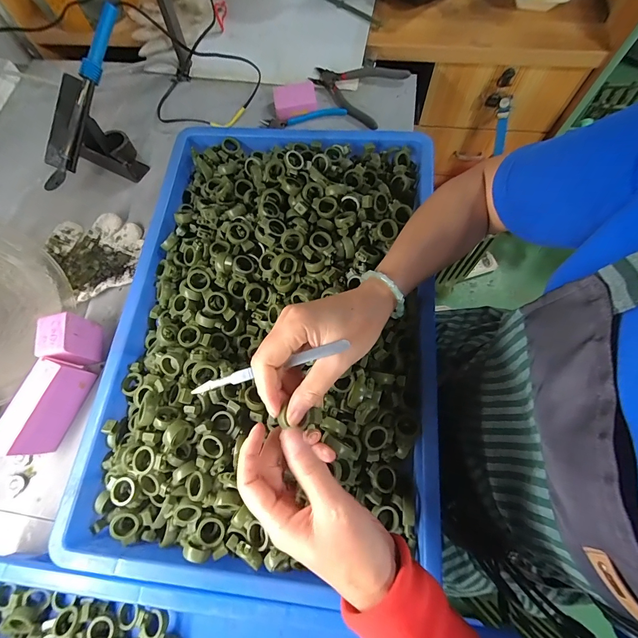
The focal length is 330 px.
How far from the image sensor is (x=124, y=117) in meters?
0.629

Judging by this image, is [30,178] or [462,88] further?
[462,88]

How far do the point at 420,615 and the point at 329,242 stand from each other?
0.346 meters

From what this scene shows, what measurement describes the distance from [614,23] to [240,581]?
1039mm

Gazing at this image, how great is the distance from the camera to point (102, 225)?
0.527 meters

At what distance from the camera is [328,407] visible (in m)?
0.340

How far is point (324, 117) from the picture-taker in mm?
594

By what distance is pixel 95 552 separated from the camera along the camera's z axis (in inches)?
12.63

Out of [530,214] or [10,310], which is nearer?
[530,214]

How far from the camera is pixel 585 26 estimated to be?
0.621 meters

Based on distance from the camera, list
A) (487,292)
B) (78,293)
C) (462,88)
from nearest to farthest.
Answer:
(78,293)
(462,88)
(487,292)

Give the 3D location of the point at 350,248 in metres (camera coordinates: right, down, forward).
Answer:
(0.039, -0.086, 0.402)

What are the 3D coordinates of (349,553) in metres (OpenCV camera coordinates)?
(0.020, 0.157, 0.220)

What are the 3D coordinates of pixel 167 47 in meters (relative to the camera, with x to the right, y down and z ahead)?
(-0.303, -0.545, 0.661)

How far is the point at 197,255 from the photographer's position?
1.381ft

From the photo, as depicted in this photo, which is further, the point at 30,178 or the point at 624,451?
the point at 30,178

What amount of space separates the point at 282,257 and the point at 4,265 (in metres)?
0.370

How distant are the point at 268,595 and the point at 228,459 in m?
0.122

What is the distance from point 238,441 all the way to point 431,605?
0.207 m

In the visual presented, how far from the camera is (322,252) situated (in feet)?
1.289

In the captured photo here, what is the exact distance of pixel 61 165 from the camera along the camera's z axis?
509 millimetres

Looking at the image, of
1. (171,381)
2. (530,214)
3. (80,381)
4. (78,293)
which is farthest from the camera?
(78,293)

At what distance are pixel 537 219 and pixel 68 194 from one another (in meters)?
0.724
